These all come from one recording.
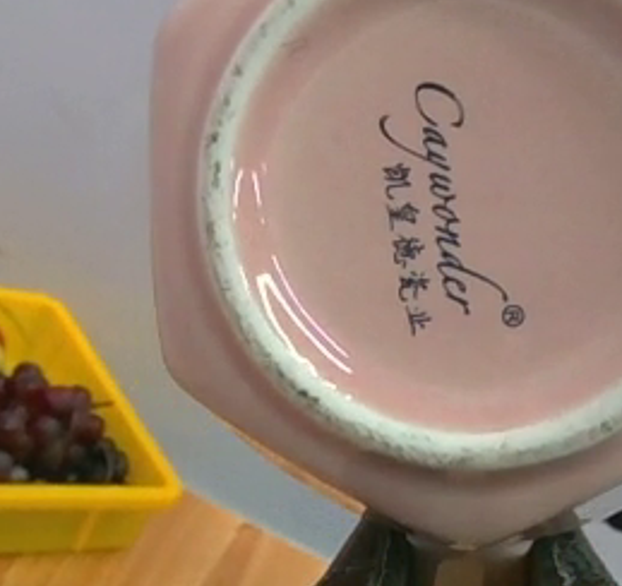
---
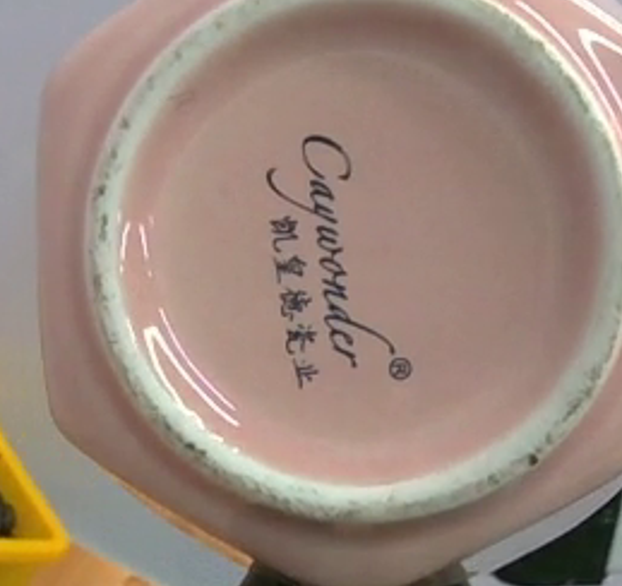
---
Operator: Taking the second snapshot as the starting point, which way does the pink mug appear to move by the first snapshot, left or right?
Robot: right
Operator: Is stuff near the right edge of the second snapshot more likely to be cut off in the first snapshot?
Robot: yes
